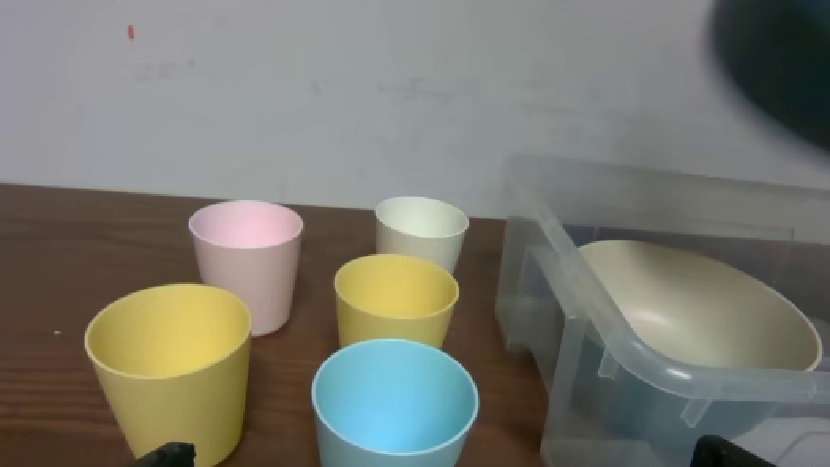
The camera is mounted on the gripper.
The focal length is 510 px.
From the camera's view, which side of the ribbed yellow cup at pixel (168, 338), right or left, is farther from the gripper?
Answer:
left
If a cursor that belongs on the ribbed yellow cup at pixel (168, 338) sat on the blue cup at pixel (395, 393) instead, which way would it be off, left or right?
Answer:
right
